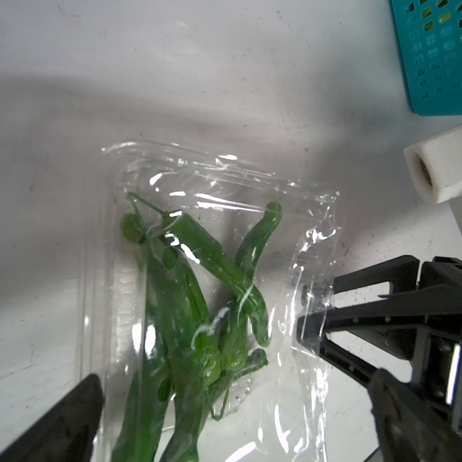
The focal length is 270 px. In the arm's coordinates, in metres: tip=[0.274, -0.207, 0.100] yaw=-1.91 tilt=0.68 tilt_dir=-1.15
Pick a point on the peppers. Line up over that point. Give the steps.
Peppers: at (183, 298)
Spot straight below the gripper: (179, 333)
Gap right in the picture ≈ 0.003 m
Gap up in the picture ≈ 0.017 m
Picture right, in the arm's axes = (cos(yaw), sin(yaw)) = (cos(-1.91), sin(-1.91)) = (-0.333, -0.943)
Picture up, in the arm's axes = (-sin(yaw), cos(yaw)) = (0.943, -0.333)
Move = gap right * picture right + gap up * picture up = 0.003 * (-0.333, -0.943) + 0.017 * (0.943, -0.333) = (0.015, -0.008) m
New position = tip + move = (0.274, -0.207) + (0.015, -0.008) = (0.289, -0.215) m
Length of the move = sqrt(0.015^2 + (-0.008)^2) = 0.017 m
Lined up already (within 0.02 m)? 0.017 < 0.02, so yes
